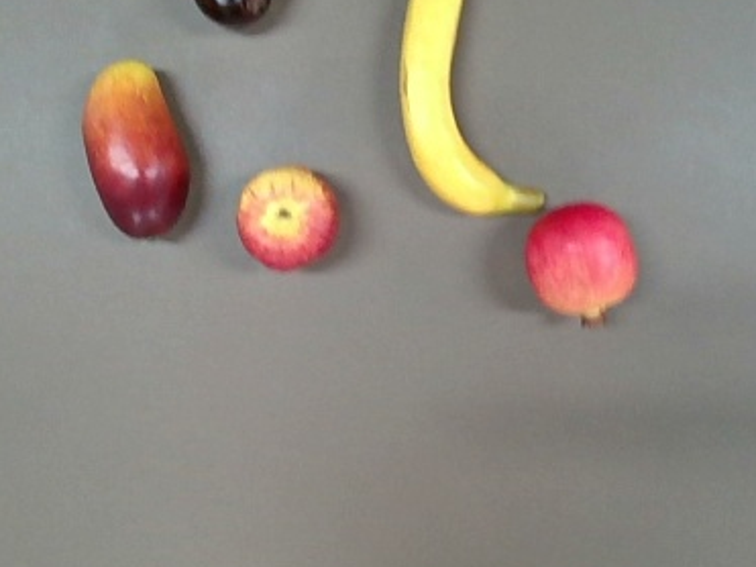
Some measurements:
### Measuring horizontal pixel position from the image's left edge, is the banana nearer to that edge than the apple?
no

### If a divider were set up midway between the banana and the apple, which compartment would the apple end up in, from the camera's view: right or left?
left

